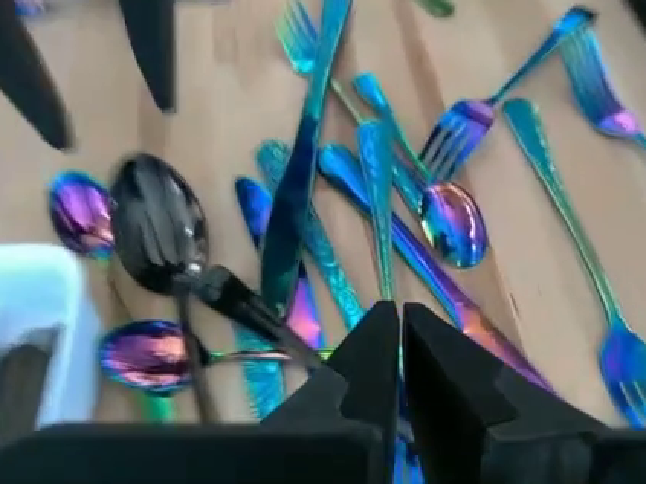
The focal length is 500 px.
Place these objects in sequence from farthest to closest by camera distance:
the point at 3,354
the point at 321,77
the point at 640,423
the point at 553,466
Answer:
the point at 321,77, the point at 3,354, the point at 640,423, the point at 553,466

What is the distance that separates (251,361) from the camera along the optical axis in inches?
8.61

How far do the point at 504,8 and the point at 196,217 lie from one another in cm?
24.0

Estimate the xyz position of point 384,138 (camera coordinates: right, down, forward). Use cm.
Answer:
(3.3, -5.6, 26.8)

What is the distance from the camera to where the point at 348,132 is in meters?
0.275

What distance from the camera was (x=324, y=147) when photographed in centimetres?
26.9

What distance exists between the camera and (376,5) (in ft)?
1.055

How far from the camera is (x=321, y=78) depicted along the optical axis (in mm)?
291

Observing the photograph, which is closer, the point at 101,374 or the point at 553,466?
the point at 553,466

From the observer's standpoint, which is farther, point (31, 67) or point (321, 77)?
point (321, 77)

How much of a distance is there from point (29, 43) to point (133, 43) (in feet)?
0.129

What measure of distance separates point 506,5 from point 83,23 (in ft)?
0.906

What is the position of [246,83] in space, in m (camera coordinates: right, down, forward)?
(-0.045, -0.094, 0.296)

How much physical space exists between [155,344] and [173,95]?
0.114 meters

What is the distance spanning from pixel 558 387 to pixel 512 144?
0.426 feet

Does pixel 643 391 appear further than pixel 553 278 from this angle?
No

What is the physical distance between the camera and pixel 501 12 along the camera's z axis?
312 millimetres

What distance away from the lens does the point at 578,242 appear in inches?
9.22

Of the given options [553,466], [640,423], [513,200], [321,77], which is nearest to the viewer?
[553,466]

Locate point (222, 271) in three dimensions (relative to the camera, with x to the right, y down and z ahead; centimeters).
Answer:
(-4.7, 1.3, 23.6)

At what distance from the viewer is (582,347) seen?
0.212 m

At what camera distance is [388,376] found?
7.0 centimetres

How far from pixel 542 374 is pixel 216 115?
0.712 feet
